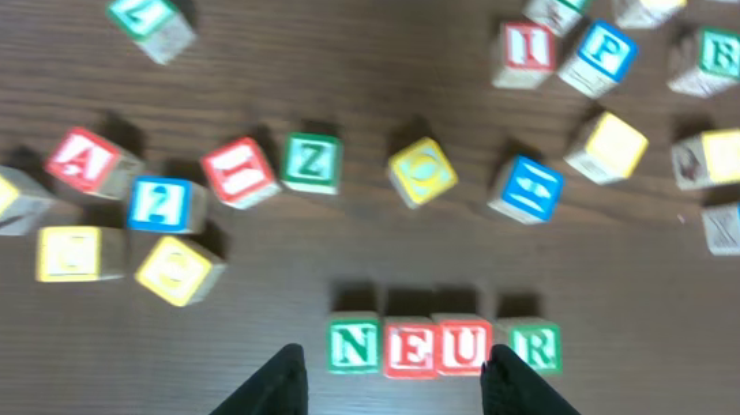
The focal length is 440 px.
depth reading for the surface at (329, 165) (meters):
0.258
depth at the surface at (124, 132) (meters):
0.286
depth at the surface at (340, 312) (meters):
0.277
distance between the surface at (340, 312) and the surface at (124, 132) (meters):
0.177
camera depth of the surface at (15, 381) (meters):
0.269
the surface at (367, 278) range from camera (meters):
0.281
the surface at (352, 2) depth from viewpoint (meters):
0.300
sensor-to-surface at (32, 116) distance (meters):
0.286
